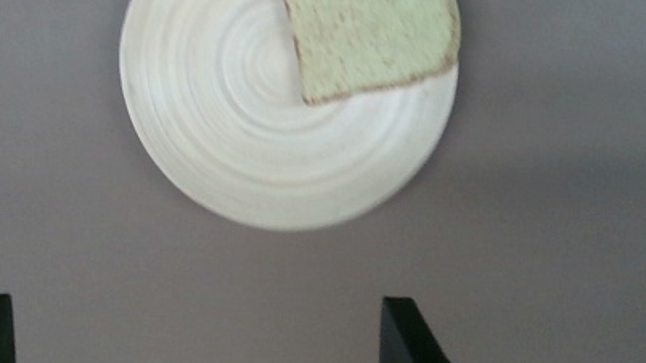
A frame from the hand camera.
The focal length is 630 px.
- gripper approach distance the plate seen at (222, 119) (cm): 43.2
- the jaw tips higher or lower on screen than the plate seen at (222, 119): lower
